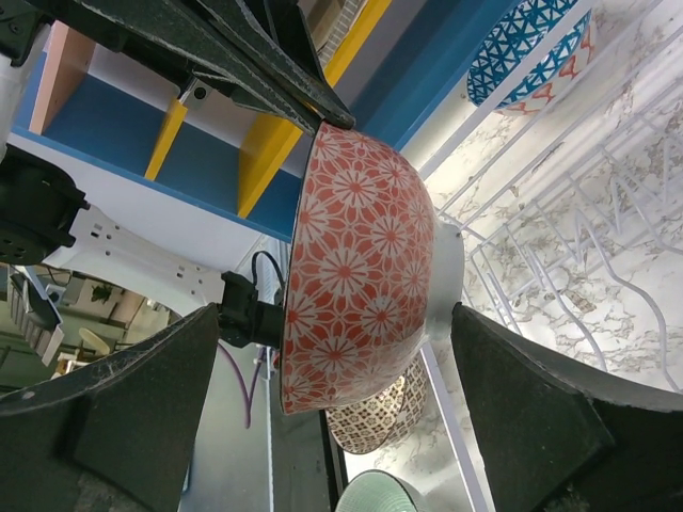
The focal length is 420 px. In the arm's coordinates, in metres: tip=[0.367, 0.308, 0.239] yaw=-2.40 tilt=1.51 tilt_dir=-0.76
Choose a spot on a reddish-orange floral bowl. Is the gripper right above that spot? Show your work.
Reddish-orange floral bowl: pixel (364, 285)
Going straight down, the gripper lands at: (609, 415)
Offset right in the image ~ 0.030 m (measured parallel to the ground, though from here the point appears left of the landing spot)
Offset up in the image ~ -0.007 m (measured parallel to the ground, though from here the point appears above the landing spot)
Image right, in the arm's axes = (cos(yaw), sin(yaw)) = (cos(-2.40), sin(-2.40)) = (-0.737, -0.675)
Image up, in the arm's axes = (-sin(yaw), cos(yaw)) = (0.675, -0.737)
Move = offset right * image right + offset up * image up = 0.030 * (-0.737, -0.675) + (-0.007) * (0.675, -0.737) = (-0.027, -0.015) m
New position = tip + move = (0.367, 0.308) + (-0.027, -0.015) = (0.340, 0.293) m
Distance to move = sqrt((-0.027)**2 + (-0.015)**2) = 0.031 m
Lined up (within 0.02 m)? 0.031 >= 0.02, so no
